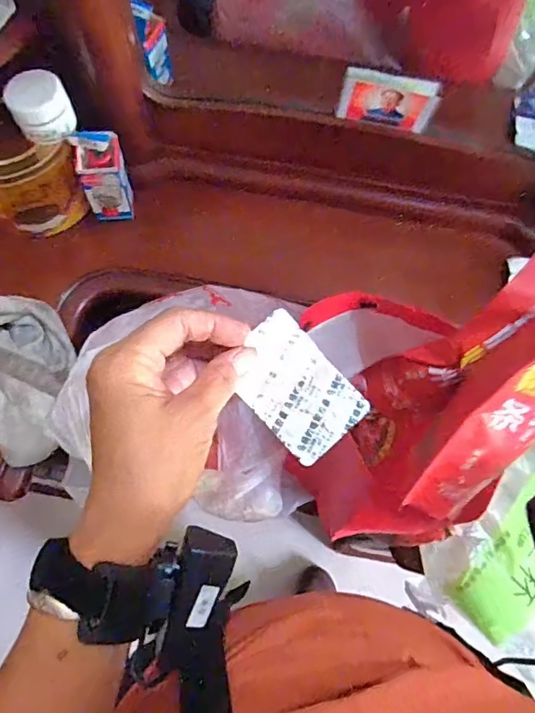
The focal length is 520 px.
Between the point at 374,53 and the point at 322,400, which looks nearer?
the point at 322,400

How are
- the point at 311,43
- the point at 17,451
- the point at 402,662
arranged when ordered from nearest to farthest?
the point at 402,662, the point at 17,451, the point at 311,43

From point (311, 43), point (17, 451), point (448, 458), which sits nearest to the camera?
point (448, 458)

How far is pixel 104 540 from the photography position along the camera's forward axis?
0.249 metres

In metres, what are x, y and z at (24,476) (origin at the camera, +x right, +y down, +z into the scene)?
(-0.246, 0.122, 0.526)

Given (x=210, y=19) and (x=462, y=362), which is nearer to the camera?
(x=462, y=362)

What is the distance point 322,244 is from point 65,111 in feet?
1.102

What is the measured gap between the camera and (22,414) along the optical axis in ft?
1.622

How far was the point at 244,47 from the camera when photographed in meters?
0.693

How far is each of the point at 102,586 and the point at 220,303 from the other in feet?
0.913

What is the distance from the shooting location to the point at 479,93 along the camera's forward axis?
714mm

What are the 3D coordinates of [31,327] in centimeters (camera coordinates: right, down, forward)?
(-24.7, -3.1, 54.3)

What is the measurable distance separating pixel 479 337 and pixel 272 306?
0.741ft

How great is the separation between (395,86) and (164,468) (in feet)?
1.385

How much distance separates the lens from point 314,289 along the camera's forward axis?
716 mm

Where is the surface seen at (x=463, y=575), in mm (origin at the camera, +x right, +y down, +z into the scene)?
(206, 230, 546)

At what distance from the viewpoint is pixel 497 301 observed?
34.6cm

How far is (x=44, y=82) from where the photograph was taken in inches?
19.17

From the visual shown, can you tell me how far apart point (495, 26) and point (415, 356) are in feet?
1.669

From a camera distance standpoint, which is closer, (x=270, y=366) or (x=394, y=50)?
(x=270, y=366)

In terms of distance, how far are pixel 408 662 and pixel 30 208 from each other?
548mm

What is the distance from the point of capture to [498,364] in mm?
351

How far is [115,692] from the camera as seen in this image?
0.266 metres
